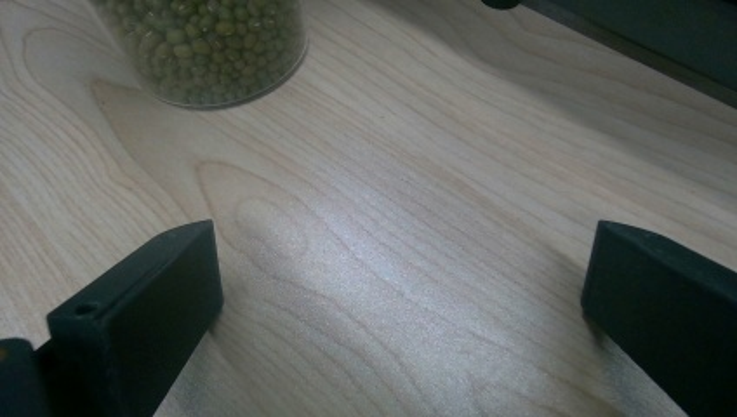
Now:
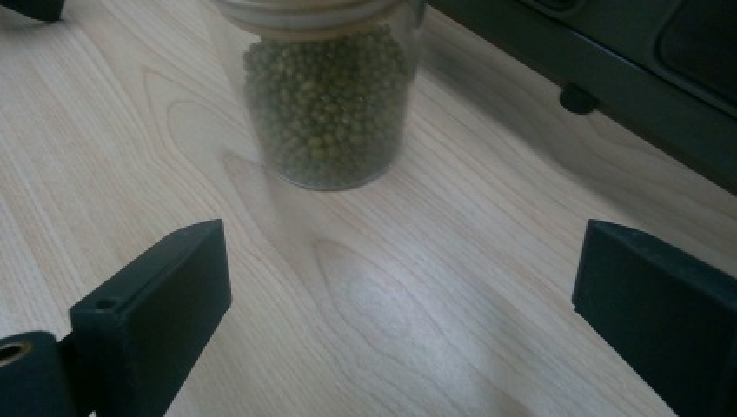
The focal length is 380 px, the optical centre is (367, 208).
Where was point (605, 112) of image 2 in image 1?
[531, 5]
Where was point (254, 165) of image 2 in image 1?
[128, 90]
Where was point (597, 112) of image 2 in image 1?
[521, 6]
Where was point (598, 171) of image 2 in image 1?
[523, 63]
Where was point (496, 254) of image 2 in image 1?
[409, 158]
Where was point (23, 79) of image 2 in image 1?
out of view
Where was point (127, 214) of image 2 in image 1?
out of view
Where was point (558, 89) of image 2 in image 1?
out of view
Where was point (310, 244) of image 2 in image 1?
[191, 167]
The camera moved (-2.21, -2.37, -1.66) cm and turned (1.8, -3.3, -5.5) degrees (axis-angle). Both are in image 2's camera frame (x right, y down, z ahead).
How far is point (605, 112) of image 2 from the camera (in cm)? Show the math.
Same point in image 1: (531, 5)
Lens distortion: small
Without the rotation = (531, 5) rotated by (-1.8, 3.3, 5.5) degrees = (573, 32)
Shift in y = 32 - 112 = -80 px
Pixels from centre = 32 - 208 = -176 px
Depth = (focal length * move down - pixels from centre * move ahead) / shift = (380 * (-2.37) - (-176) * (-1.66)) / (-80) = (-900.6 - 292.16) / (-80) = -1192.76 / (-80) = 14.9 cm
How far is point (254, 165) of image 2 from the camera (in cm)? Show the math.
Same point in image 1: (128, 90)
Lens distortion: small
Without the rotation = (128, 90) rotated by (-1.8, 3.3, 5.5) degrees = (171, 86)
Shift in x = 171 - 254 = -83 px
Pixels from centre = 171 - 367 = -196 px
Depth = (focal length * move right - pixels from centre * move ahead) / shift = (380 * (-2.21) - (-196) * (-1.66)) / (-83) = (-839.8 - 325.36) / (-83) = -1165.16 / (-83) = 14.0 cm
